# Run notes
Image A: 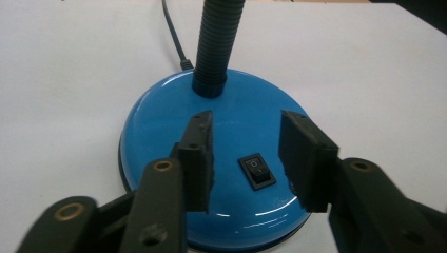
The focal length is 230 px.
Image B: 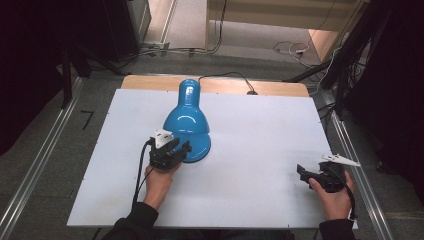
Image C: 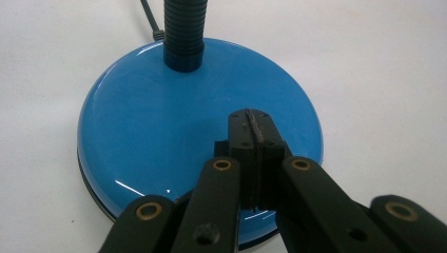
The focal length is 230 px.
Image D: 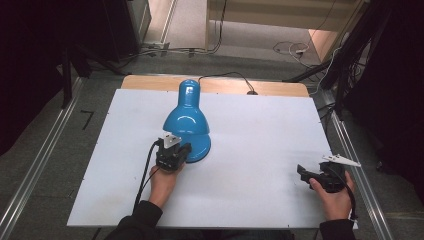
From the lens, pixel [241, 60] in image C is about fifteen centimetres away.
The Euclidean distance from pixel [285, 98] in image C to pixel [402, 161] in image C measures ten centimetres.
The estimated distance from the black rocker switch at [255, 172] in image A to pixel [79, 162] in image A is eleven centimetres.
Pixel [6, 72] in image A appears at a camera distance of eighteen centimetres.
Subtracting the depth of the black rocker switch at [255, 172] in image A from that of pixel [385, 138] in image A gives eight centimetres.
